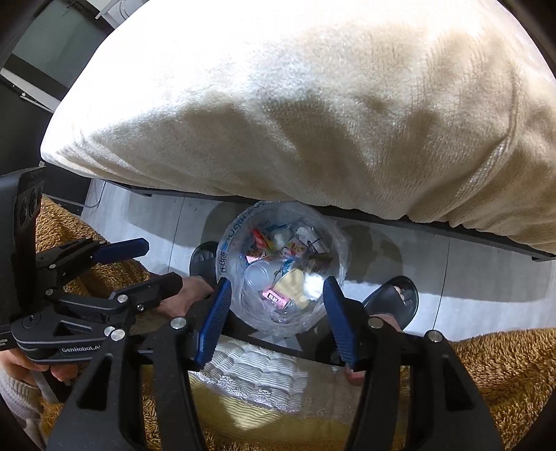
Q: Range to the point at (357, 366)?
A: Close to 2.4in.
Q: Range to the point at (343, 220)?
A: Close to 19.4in.
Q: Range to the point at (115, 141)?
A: Close to 5.5in.
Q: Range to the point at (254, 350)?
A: Close to 14.9in.
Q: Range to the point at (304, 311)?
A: Close to 17.3in.
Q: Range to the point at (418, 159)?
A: Close to 3.4in.
